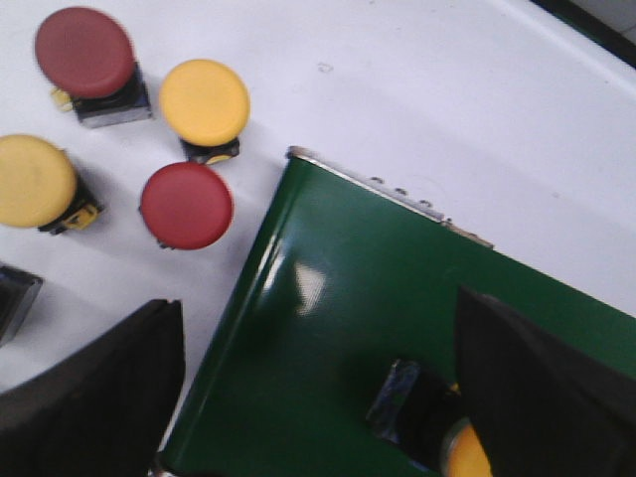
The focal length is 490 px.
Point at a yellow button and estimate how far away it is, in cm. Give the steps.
Position in the image: (204, 98)
Endpoints: (160, 102), (248, 102)
Size in the image = 248 − 160 = 88 px
Physical size ≈ 3.7 cm
Distance = focal length × physical size / size in the image = 490 × 3.7 / 88 = 20.6 cm
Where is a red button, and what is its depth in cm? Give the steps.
Position in the image: (84, 55)
Endpoints: (53, 83), (114, 22)
Size in the image = √((114 − 53)² + (83 − 22)²) = 86 px
Physical size ≈ 3.6 cm
Distance = focal length × physical size / size in the image = 490 × 3.6 / 86 = 20.5 cm
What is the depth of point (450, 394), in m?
0.210
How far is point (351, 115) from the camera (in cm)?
30.6
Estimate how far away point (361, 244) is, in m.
0.231
